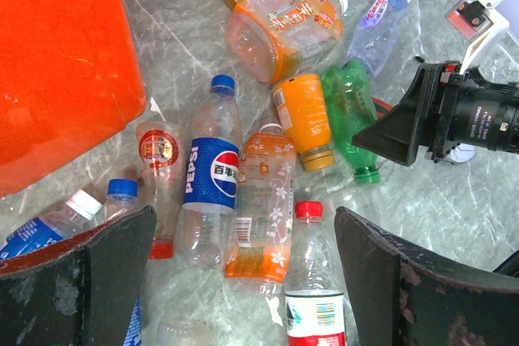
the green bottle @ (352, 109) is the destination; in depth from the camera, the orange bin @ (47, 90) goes farther
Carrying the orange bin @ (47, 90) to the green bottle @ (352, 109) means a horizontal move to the right in the frame.
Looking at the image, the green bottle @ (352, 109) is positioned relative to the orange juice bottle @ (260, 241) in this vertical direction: up.
